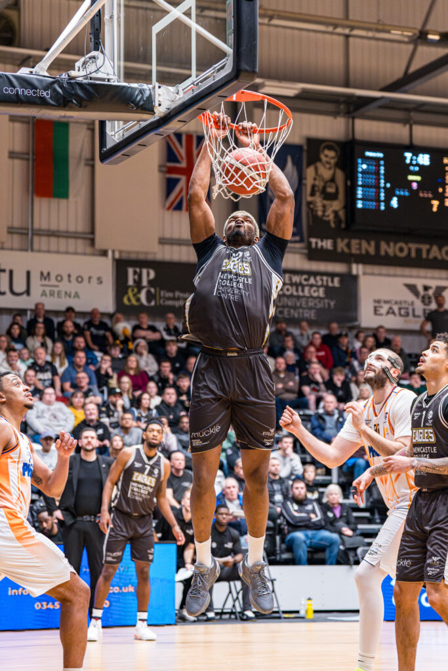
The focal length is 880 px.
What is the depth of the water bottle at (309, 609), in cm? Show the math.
Edges: (309, 597), (309, 619)
Physical size ≈ 32.6 cm
Size in pixels = 619 − 597 = 22 px
Distance = focal length × physical size ÷ size in pixels = 880 × 32.6 ÷ 22 = 1304.0 cm
